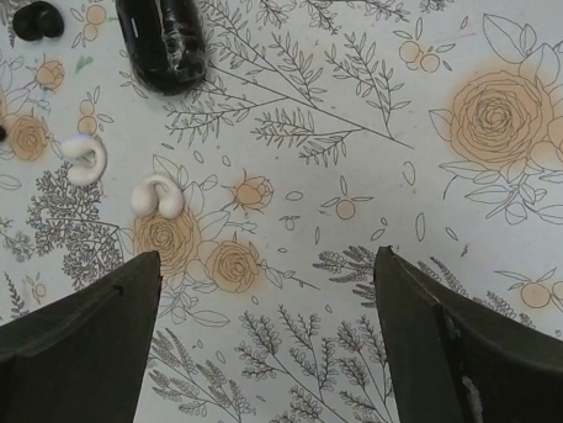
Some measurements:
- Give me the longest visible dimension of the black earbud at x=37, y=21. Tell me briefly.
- 2.8 cm end to end.
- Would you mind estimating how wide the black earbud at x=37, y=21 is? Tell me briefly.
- Somewhere near 2.0 cm.
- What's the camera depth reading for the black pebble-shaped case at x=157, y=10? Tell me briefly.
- It's about 22.6 cm away.
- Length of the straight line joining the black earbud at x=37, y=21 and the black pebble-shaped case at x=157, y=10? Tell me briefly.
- It comes to 9.0 cm.
